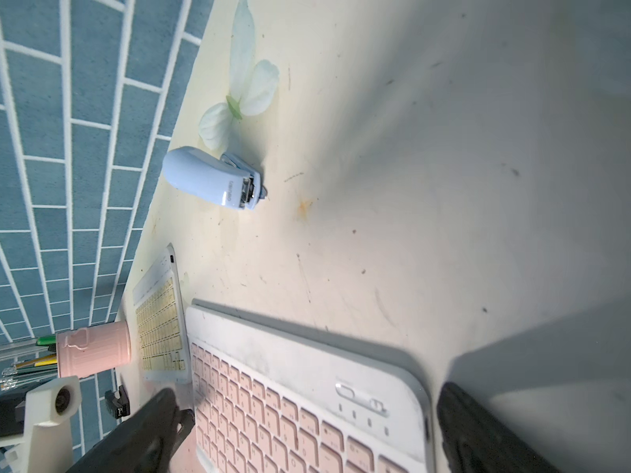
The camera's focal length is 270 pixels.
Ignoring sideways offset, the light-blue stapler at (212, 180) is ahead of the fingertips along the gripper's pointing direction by 10cm.
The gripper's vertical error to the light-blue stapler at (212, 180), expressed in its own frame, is 5cm up.
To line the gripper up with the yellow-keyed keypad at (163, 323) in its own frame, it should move 19cm left and 17cm down.
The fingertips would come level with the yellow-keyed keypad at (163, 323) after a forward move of 22cm.
